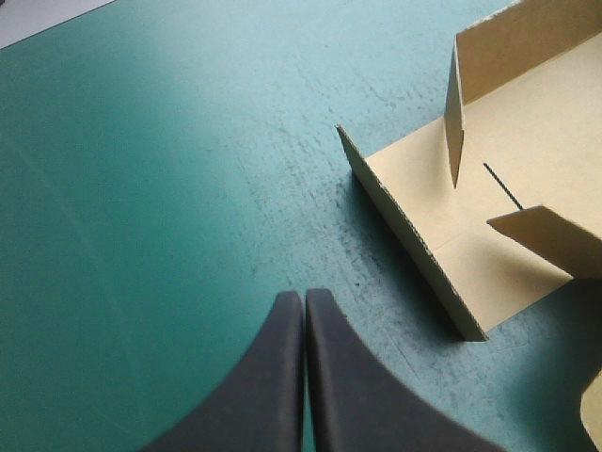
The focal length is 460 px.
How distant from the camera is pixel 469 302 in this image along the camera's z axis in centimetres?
38.0

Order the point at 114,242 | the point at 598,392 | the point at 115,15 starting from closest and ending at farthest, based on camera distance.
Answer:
the point at 598,392
the point at 114,242
the point at 115,15

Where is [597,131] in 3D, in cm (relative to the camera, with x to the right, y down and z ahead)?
(26.9, -6.4, 42.1)

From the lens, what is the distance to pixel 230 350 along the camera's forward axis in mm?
387

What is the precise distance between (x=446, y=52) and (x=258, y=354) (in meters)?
0.456

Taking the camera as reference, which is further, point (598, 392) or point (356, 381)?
point (598, 392)

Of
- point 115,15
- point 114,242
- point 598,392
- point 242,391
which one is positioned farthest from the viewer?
point 115,15

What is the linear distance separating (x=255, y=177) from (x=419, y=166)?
154 mm

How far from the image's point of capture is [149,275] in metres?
0.419

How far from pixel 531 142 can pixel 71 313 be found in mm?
438

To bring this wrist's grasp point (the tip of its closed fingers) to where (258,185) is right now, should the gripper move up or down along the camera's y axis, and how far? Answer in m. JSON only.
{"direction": "up", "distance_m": 0.048}

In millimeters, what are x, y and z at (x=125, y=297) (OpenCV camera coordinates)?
(-152, 83, 414)

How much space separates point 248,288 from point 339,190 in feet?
0.396

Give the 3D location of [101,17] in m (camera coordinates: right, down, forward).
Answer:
(-0.226, -0.214, 0.543)

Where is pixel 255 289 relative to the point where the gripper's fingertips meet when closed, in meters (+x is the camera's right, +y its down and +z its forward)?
(-0.038, 0.044, 0.284)

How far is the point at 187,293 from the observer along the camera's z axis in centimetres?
40.9

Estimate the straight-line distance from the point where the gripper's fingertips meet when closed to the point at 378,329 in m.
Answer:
0.277

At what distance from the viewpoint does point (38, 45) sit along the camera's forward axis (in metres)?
0.536

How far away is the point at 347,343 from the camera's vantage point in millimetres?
88

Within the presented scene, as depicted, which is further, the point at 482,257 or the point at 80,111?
the point at 80,111

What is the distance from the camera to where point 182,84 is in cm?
49.6

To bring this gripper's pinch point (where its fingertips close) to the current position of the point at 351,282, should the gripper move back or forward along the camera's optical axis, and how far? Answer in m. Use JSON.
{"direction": "forward", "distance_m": 0.277}

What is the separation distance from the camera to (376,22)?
0.498 meters

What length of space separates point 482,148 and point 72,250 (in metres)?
0.389

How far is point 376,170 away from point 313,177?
0.059 m

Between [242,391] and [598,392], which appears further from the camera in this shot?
[598,392]

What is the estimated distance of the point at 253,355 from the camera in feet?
0.281
